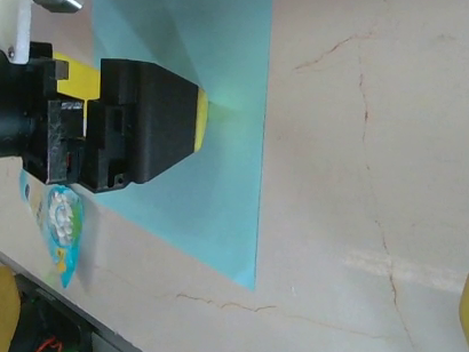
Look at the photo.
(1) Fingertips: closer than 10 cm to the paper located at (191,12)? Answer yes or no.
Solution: No
